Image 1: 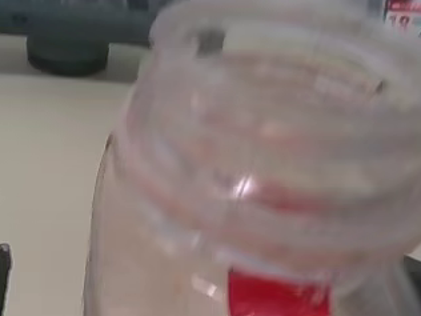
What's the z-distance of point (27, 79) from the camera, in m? 0.375
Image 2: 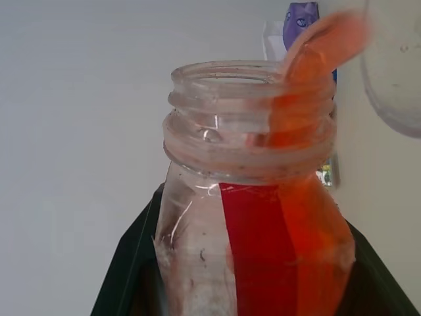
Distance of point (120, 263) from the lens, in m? 0.063
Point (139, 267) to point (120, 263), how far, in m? 0.006
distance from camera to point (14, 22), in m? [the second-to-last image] 0.341
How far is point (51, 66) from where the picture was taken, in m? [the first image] 0.386
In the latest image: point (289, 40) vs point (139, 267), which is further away point (289, 40)
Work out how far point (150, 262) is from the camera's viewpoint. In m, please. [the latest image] 0.062
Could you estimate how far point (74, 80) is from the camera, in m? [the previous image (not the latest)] 0.386
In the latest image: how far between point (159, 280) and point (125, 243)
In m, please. 0.013
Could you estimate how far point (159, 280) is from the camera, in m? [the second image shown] 0.064
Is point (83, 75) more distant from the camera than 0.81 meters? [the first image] no
